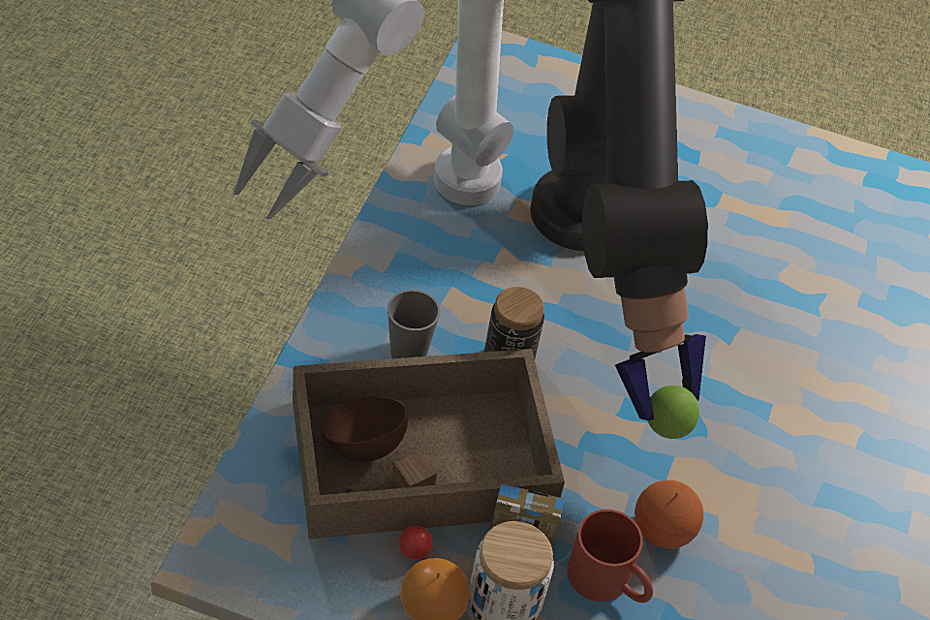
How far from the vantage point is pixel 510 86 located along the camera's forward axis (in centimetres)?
229.3

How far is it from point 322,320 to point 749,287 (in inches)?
23.62

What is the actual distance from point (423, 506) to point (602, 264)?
0.352 metres

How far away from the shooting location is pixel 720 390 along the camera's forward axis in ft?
6.419

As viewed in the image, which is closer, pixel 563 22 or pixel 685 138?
pixel 685 138

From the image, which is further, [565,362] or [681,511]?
[565,362]

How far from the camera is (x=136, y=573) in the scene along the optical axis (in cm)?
258.3

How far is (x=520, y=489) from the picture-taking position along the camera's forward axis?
1.721 m

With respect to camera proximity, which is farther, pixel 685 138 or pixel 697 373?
pixel 685 138

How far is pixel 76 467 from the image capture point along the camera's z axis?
8.876 ft

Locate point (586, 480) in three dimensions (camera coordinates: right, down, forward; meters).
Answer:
(0.151, 0.212, 1.844)

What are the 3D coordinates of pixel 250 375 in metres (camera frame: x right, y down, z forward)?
(-0.416, 0.127, 2.877)

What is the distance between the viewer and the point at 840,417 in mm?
1949

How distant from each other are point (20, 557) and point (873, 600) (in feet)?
4.907

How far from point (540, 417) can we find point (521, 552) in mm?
215

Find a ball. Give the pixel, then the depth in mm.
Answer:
(416, 542), 1721 mm

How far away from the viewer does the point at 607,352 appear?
1.979 meters

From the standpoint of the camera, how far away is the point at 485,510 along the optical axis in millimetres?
1769
